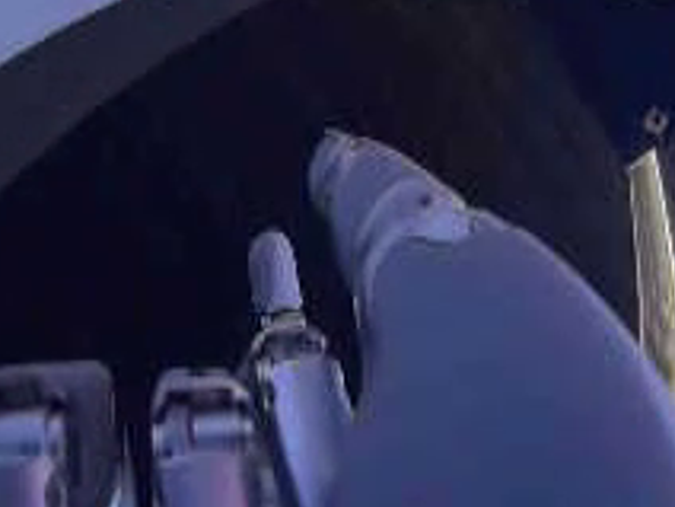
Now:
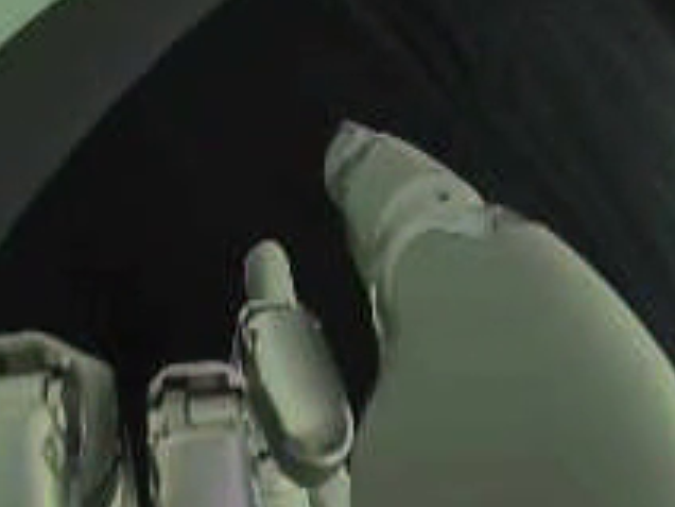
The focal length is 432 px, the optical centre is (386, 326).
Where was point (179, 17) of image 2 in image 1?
[89, 98]
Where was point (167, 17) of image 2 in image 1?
[75, 99]
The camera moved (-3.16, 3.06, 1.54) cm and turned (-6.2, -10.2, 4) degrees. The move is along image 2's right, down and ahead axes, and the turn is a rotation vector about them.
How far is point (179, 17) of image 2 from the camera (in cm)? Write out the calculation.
Same point in image 1: (89, 98)
Lens distortion: too large to triangulate
Depth by eye ≈ 26.7 cm
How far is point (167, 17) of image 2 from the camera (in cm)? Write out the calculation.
Same point in image 1: (75, 99)
Lens distortion: too large to triangulate
Depth by eye ≈ 25.1 cm
